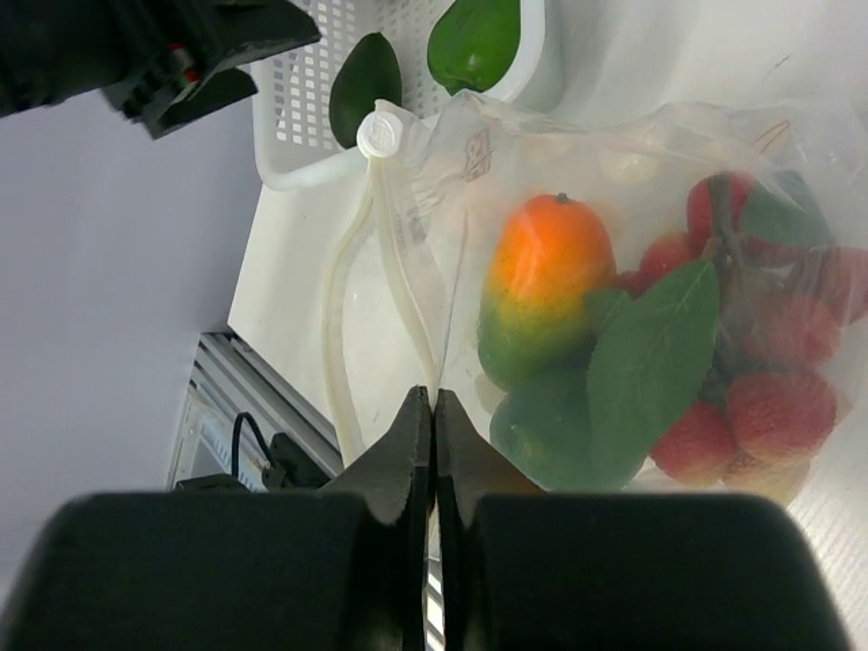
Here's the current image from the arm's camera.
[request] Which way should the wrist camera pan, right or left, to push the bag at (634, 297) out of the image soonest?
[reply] Left.
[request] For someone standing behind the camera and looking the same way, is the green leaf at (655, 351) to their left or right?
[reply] Right.
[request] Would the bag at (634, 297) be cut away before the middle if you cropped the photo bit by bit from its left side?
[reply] No.
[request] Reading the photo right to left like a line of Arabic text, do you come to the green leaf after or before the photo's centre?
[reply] Before.
